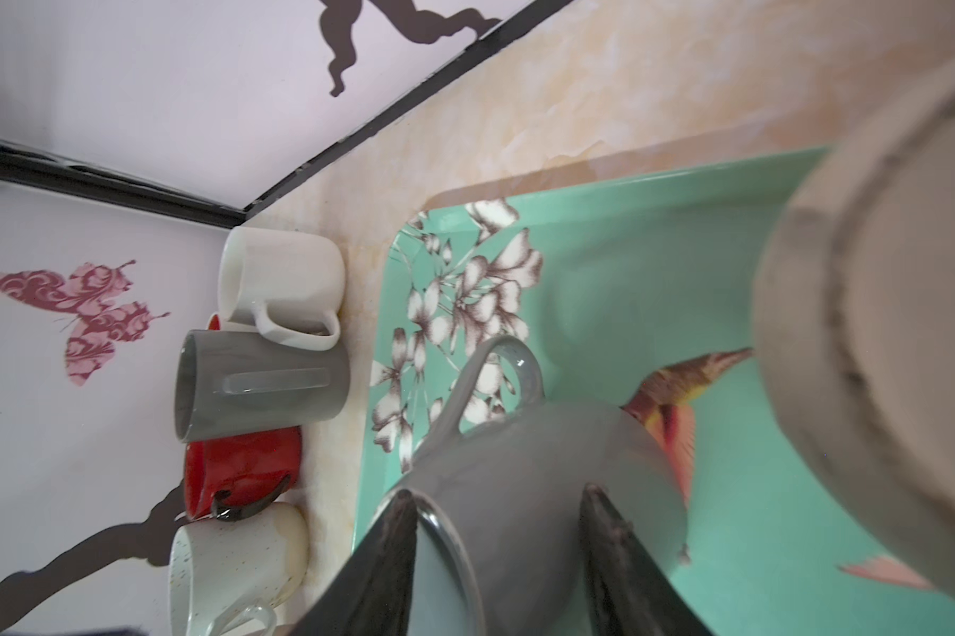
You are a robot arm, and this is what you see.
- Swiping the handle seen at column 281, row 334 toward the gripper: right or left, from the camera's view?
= right
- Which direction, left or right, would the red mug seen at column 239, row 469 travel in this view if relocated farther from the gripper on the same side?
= left
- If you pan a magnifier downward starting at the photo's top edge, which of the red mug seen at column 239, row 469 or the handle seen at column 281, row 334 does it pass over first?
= the handle
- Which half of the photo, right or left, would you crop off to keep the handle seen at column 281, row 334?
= right
